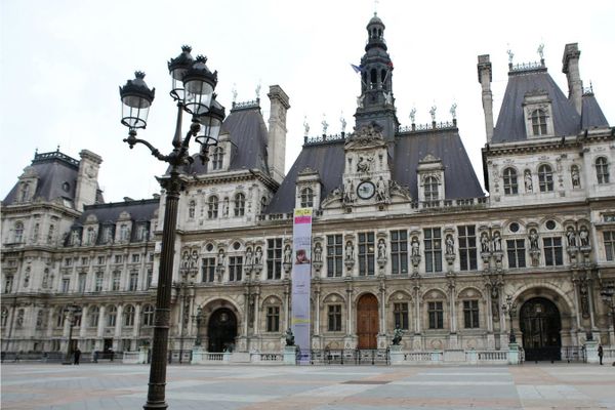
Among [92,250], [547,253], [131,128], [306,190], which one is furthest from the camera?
[92,250]

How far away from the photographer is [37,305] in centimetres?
5938

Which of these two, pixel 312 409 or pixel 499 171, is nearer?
pixel 312 409

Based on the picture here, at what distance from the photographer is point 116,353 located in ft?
176

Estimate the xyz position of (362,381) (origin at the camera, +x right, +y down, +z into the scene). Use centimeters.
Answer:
(197, 635, 1955)

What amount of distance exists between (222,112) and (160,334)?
15.9 ft

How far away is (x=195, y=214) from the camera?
165ft

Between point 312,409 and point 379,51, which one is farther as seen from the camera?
point 379,51

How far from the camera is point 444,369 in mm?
27391

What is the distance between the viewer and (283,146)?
5547 cm

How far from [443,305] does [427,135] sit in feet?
53.0

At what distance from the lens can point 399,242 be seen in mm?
42844

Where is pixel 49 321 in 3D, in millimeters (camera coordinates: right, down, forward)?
(-28378, 12807, 59875)

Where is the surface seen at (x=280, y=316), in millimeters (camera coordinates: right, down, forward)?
(-2225, 9112, 44562)

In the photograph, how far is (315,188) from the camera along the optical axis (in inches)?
1854

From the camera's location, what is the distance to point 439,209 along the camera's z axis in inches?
1652

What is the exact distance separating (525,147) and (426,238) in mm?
10086

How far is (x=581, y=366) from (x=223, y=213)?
31.1m

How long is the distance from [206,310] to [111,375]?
872 inches

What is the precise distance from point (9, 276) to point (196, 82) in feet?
198

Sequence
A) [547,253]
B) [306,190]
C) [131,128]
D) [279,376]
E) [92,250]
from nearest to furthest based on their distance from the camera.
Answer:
[131,128] → [279,376] → [547,253] → [306,190] → [92,250]

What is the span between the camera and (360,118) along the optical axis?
51.2 meters
